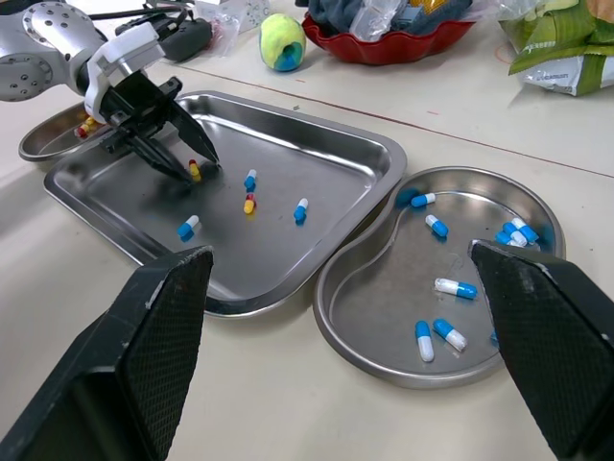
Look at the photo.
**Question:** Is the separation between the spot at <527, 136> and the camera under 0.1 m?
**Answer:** no

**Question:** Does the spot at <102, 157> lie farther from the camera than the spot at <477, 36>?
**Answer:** no

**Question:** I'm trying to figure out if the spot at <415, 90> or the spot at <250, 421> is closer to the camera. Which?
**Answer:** spot at <250, 421>

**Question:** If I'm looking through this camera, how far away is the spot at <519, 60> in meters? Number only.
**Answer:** 0.338

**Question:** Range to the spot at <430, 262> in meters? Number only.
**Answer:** 0.248

